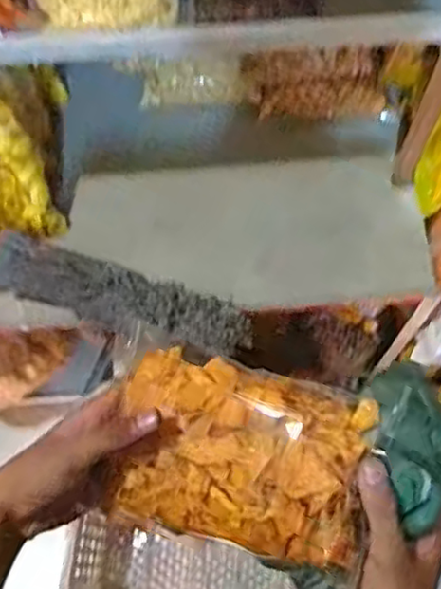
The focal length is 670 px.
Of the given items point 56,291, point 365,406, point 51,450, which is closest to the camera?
point 365,406

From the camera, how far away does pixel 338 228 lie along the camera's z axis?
3.672 ft

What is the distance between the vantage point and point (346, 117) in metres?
1.095

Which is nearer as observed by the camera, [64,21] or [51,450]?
[51,450]

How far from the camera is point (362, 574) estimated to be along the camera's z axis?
41.0 cm

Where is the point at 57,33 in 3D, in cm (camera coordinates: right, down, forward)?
(-18.5, -30.1, 80.1)

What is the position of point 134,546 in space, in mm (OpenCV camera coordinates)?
(-172, 515, 1380)

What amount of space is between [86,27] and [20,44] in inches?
3.30

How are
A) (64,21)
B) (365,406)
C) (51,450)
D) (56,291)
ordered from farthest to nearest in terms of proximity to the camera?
(56,291), (64,21), (51,450), (365,406)

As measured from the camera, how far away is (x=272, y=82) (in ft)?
3.566

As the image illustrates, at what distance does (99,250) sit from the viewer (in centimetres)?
115.8

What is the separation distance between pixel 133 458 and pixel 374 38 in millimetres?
580

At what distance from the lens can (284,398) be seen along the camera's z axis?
43.2 cm

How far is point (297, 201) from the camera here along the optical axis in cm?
113.6

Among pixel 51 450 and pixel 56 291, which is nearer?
pixel 51 450

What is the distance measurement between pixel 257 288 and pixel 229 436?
0.723 metres

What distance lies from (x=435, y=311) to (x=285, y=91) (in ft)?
1.438

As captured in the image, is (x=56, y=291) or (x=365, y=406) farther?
(x=56, y=291)

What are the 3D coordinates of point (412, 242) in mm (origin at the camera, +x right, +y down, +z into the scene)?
(317, -86, 1081)

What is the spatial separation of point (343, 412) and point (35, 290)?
631 mm

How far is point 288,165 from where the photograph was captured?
113.8 centimetres

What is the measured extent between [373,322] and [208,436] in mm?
809

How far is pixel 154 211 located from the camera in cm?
116.2
